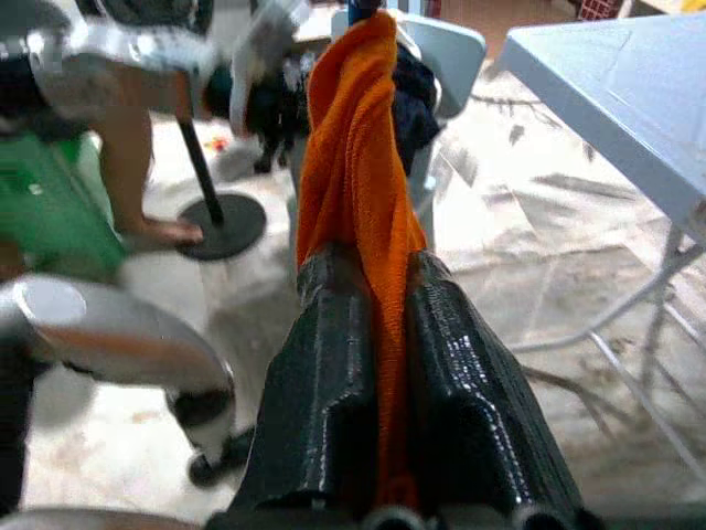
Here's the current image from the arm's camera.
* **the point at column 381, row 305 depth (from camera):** 0.073 meters.
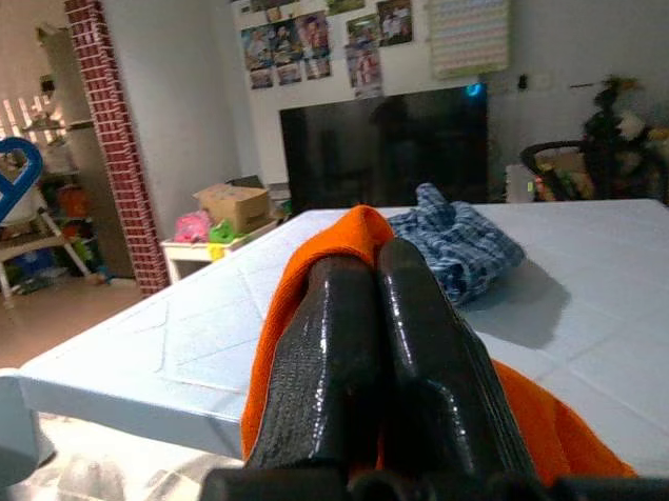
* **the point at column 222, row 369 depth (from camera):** 0.398 meters.
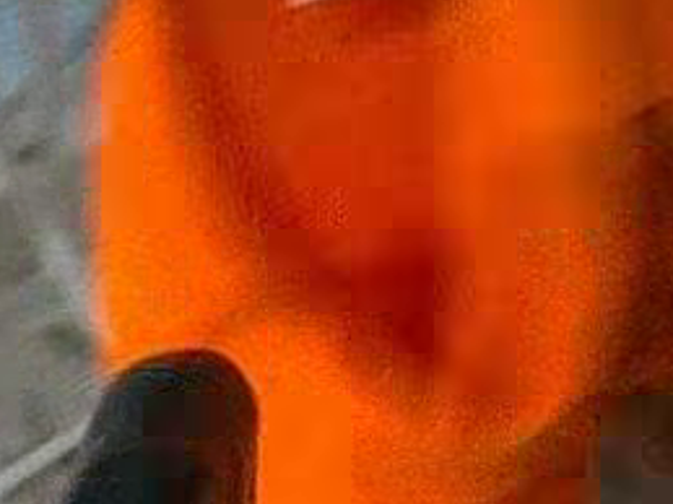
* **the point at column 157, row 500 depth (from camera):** 0.068 meters.
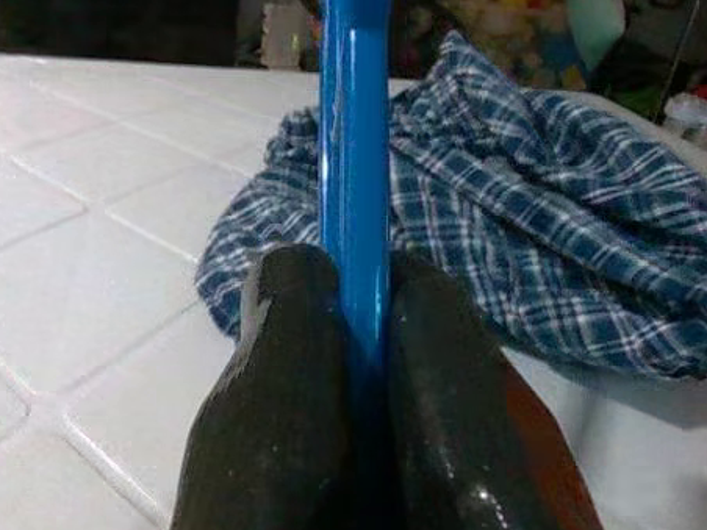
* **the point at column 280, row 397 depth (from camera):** 0.063 meters.
